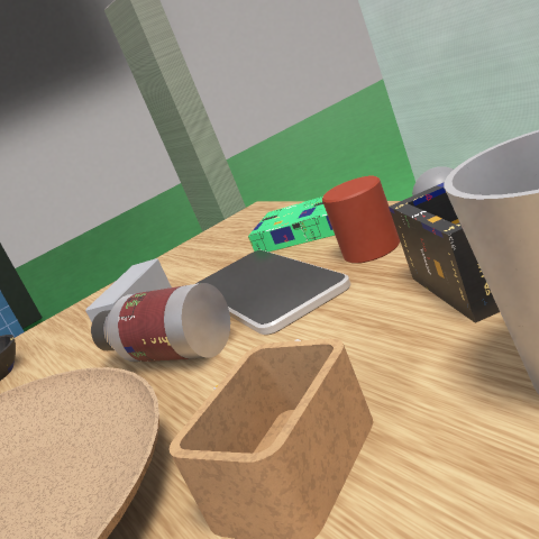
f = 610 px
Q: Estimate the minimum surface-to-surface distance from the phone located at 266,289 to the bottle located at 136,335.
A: approx. 1.0cm
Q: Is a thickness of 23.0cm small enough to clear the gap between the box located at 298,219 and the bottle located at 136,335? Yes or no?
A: no
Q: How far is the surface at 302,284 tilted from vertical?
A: approx. 90°
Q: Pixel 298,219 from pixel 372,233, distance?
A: approx. 11.3cm
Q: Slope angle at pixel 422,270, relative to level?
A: approx. 90°
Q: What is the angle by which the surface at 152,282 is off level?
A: approx. 90°
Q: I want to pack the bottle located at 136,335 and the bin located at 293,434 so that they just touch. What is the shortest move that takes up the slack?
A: approx. 9.1cm
